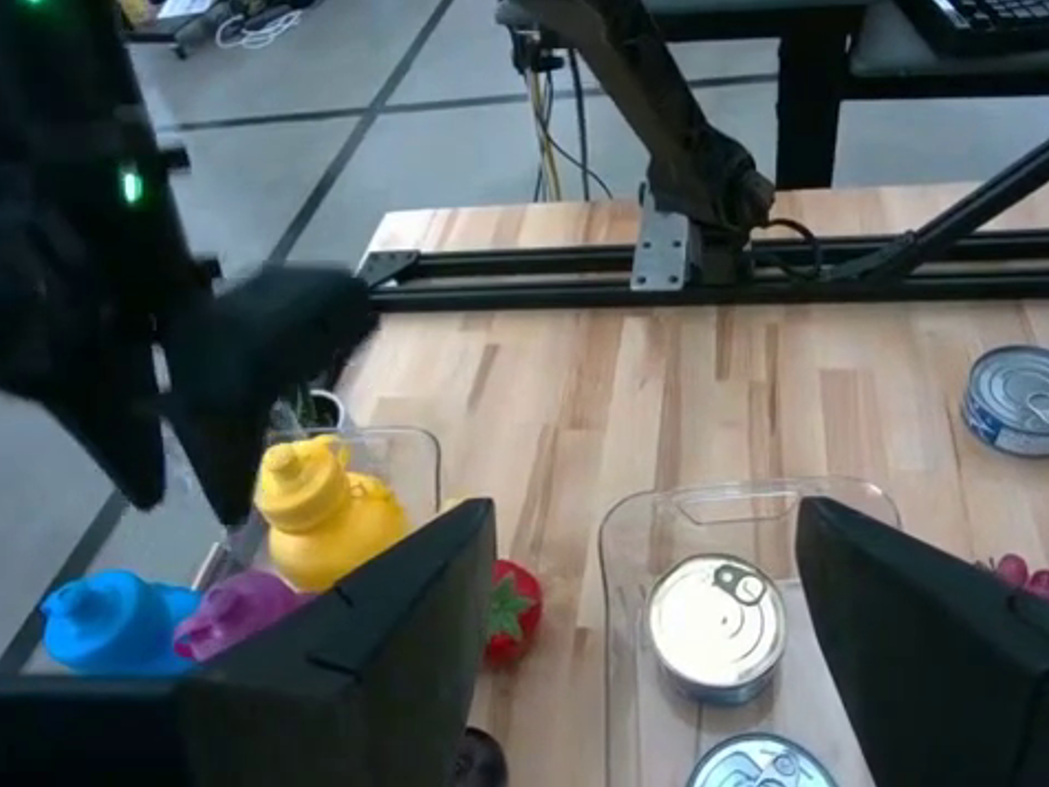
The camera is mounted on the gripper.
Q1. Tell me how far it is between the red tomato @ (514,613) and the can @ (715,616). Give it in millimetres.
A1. 124

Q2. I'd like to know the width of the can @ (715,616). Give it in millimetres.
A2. 81

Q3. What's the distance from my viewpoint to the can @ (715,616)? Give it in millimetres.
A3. 433

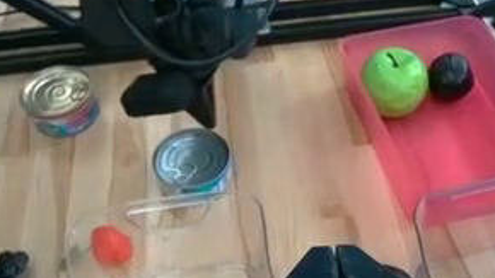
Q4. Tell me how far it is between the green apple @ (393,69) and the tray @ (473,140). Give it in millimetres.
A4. 131

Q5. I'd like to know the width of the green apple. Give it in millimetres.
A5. 75

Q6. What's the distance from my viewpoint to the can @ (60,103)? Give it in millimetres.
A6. 651

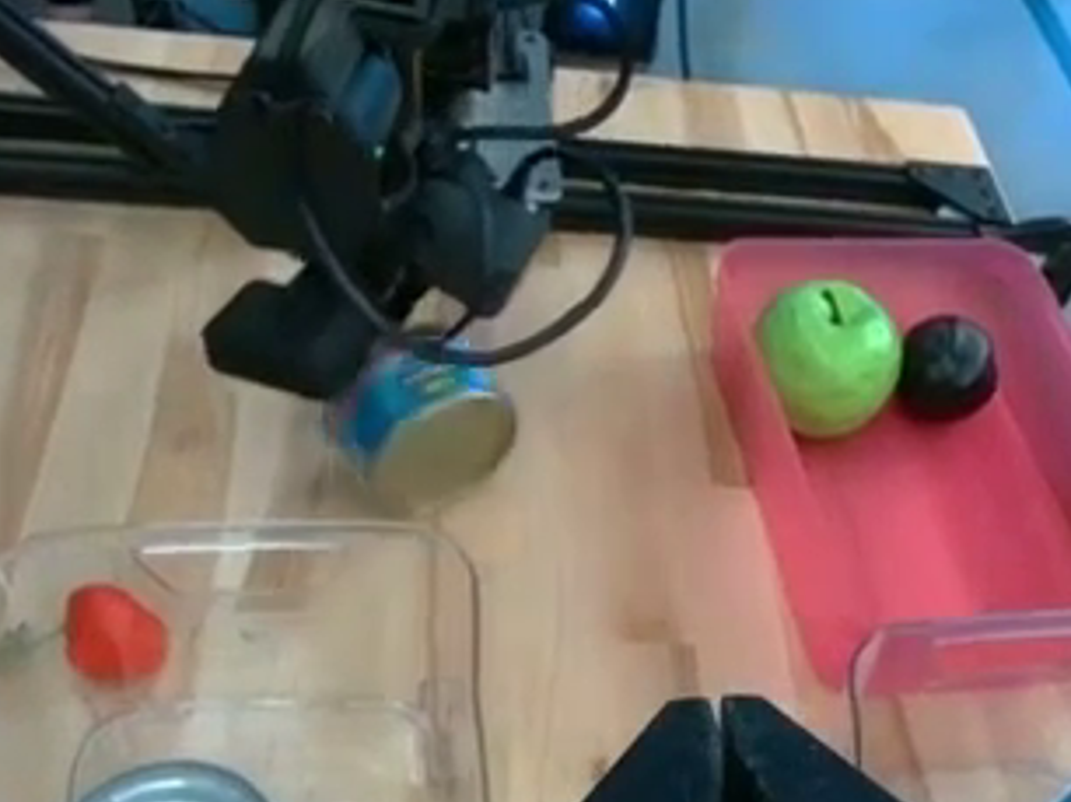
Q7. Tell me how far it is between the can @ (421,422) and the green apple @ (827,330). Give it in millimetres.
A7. 212

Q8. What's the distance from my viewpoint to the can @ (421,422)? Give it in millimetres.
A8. 501

